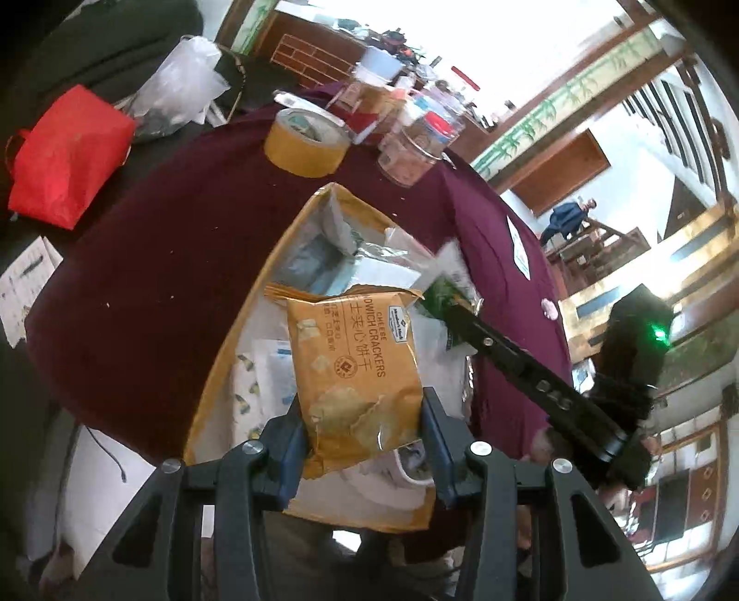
Guess how far pixel (384, 373) is from the lens. A rough figure will do. Answer: 11cm or so.
Tell me how far it is between pixel (288, 371) and pixel (167, 365). A rough figure will do. Answer: I'd say 9cm.
Which one's further back, pixel (554, 463) or pixel (523, 272)? Answer: That's pixel (523, 272).
